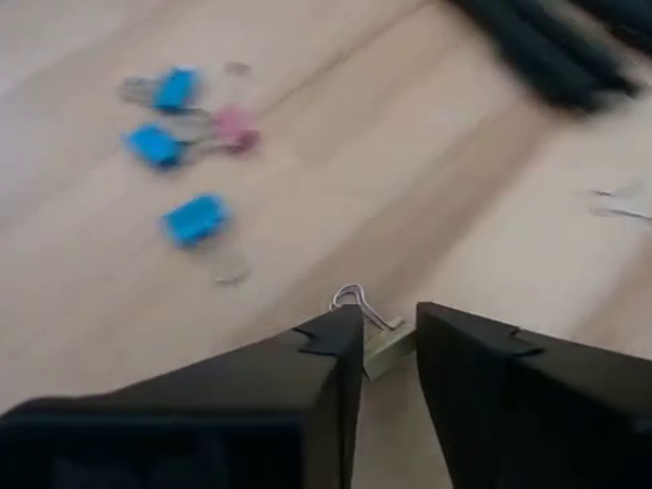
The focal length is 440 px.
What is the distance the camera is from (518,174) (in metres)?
0.132

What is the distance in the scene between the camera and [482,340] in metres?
0.069

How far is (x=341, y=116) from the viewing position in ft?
0.468

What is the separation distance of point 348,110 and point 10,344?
11.6cm

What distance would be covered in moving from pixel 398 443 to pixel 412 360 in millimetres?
20

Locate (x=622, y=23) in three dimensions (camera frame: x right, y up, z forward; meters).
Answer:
(0.107, 0.079, 0.152)

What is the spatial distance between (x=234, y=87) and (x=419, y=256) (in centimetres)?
8.4

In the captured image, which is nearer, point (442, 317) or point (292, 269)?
point (442, 317)

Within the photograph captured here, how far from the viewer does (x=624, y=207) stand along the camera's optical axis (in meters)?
0.127

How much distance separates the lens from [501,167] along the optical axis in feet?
0.438

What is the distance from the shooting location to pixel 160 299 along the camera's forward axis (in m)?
0.119

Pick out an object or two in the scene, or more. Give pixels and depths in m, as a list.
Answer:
- small yellow binder clip [386, 348]: 0.107 m

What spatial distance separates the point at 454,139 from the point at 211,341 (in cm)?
9.5

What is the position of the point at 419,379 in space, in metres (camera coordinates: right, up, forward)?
(0.022, -0.032, 0.102)

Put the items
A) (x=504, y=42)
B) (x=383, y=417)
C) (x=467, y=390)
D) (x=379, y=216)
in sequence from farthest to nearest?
(x=504, y=42) → (x=379, y=216) → (x=383, y=417) → (x=467, y=390)

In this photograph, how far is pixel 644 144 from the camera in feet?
0.447

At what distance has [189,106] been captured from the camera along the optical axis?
0.477ft

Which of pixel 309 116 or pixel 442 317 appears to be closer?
pixel 442 317
